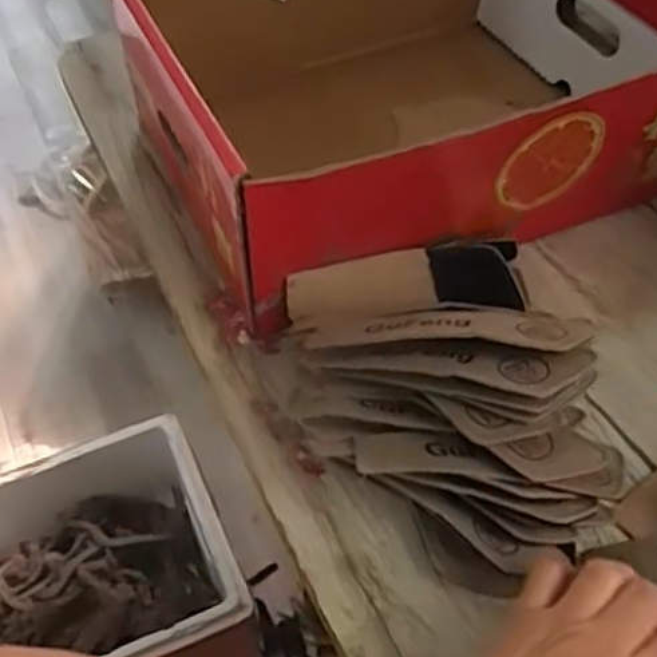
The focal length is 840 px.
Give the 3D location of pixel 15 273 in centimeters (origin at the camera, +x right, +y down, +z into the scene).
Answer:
(-56.2, -9.8, 147.4)

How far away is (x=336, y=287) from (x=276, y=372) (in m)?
0.07

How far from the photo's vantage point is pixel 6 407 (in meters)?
1.22

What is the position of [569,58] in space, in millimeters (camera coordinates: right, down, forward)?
(218, -245, 756)

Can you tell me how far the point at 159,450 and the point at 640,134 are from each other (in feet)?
2.04

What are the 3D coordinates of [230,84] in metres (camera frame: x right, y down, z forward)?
(-0.088, -0.219, 0.737)

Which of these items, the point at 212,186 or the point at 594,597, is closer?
the point at 594,597

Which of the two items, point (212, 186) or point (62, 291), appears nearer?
point (212, 186)

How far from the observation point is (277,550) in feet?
3.43

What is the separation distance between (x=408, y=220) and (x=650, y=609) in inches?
10.63

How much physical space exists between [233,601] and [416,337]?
0.48m

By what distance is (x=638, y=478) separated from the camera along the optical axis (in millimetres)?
503

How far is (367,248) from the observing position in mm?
552

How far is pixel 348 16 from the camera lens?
2.525 feet

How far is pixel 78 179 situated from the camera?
3.930 ft

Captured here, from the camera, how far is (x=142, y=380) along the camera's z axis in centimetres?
123.7

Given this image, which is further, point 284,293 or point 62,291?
point 62,291

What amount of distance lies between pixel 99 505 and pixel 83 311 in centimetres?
41.8

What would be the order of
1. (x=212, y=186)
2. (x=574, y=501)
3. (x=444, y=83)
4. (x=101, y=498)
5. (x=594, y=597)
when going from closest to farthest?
(x=594, y=597), (x=574, y=501), (x=212, y=186), (x=444, y=83), (x=101, y=498)

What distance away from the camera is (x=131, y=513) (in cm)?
103.6

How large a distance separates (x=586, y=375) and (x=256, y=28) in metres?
0.45

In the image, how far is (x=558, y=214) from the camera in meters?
0.63

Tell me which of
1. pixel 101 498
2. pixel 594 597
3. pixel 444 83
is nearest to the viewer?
pixel 594 597
